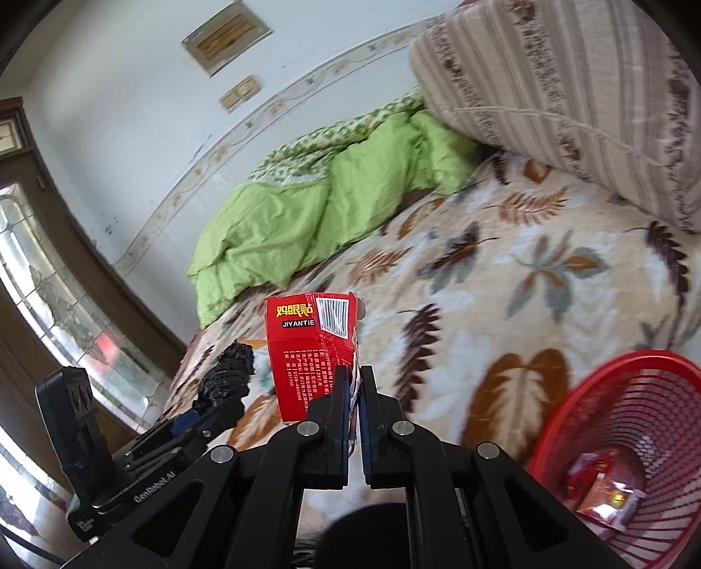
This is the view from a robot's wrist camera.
How far is point column 261, row 220 from where the picture was taken (inches)?
31.1 in

How far back from the lens is point column 275, row 171 (inches)?
33.9 in

quick q: point column 470, row 251 under 42 in from the cam?
yes

Which is more close to camera, point column 451, row 175 or point column 555, row 321?
point column 555, row 321

I'm trying to tell which is farther from the camera, point column 536, row 218 or point column 281, row 265.
point column 281, row 265

